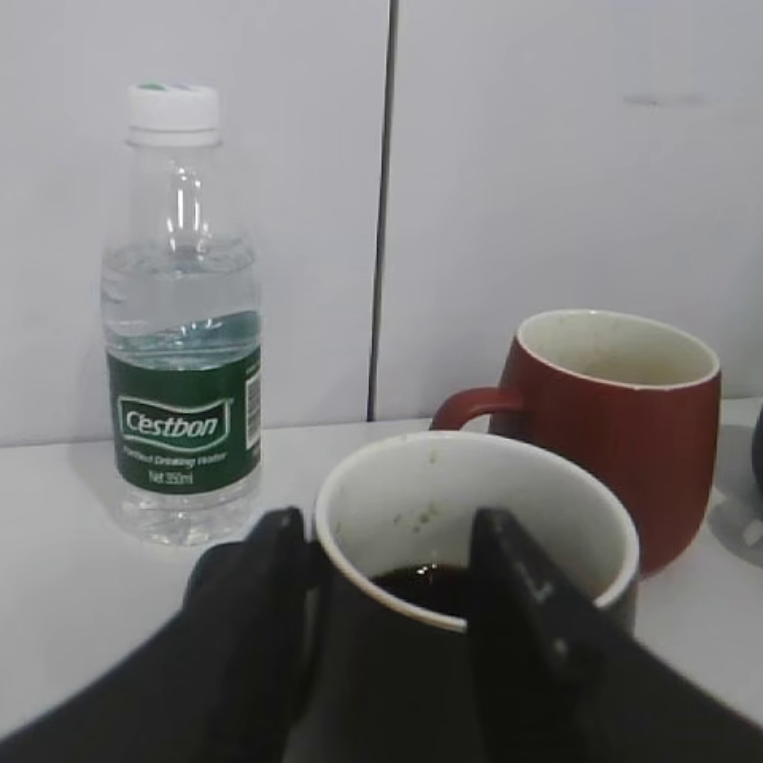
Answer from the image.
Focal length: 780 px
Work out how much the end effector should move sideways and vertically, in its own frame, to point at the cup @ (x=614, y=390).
8.3 centimetres right, 3.8 centimetres down
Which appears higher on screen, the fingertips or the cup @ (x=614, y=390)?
the cup @ (x=614, y=390)
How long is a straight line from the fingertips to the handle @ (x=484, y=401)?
18.4 centimetres
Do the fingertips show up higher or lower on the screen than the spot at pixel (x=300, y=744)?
higher
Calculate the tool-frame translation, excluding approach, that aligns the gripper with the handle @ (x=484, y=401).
4.1 centimetres right, 5.1 centimetres down
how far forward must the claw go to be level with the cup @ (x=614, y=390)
15.3 centimetres
